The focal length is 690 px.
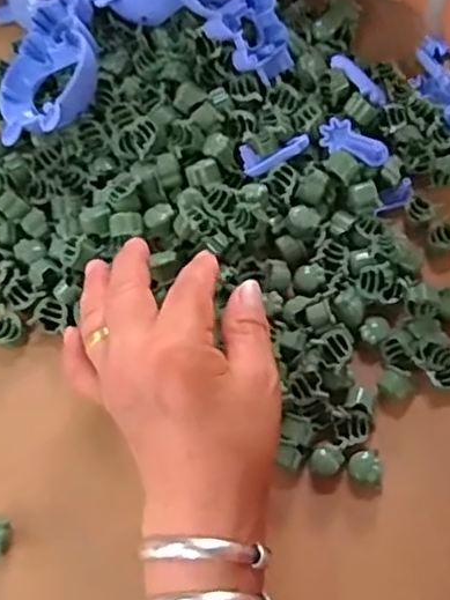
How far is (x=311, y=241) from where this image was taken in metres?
0.385

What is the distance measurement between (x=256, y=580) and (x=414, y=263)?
196 mm

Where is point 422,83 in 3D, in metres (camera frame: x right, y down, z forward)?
(0.124, -0.132, 0.434)

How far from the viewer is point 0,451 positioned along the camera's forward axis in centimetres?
36.7

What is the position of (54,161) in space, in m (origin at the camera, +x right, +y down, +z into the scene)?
(-0.094, -0.075, 0.415)

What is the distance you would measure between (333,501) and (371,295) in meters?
0.111

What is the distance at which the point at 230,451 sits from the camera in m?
0.271

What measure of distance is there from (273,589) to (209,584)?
0.204 ft

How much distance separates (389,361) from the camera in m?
0.362

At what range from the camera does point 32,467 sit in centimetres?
36.4

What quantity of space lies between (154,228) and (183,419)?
0.466 ft

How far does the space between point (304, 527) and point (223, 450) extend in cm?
9.4

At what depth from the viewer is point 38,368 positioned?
0.383 meters

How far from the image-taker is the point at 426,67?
0.430 metres

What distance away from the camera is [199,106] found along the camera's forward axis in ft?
1.332

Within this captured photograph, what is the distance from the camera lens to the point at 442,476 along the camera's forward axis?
0.342 meters

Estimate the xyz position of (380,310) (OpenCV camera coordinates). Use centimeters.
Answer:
(8.6, 0.7, 37.4)

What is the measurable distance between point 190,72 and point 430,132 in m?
0.143
